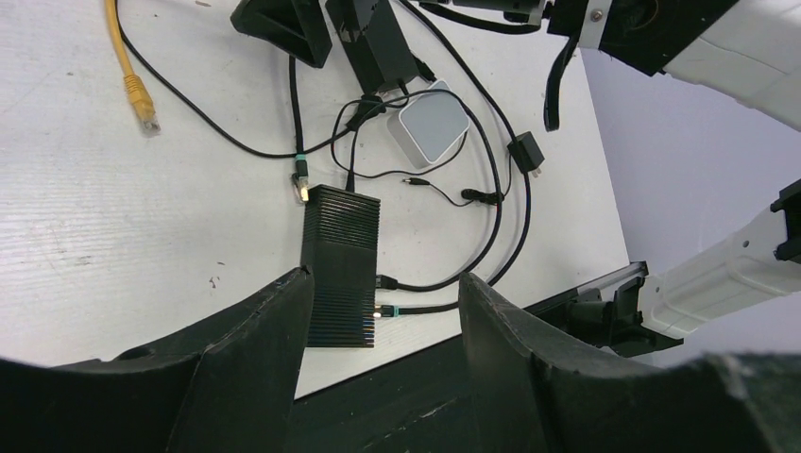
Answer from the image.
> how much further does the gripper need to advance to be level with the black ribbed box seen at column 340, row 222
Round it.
~6 inches
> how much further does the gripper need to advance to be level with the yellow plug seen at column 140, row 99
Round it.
~7 inches
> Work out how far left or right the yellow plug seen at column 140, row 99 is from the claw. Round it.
left by 7 inches
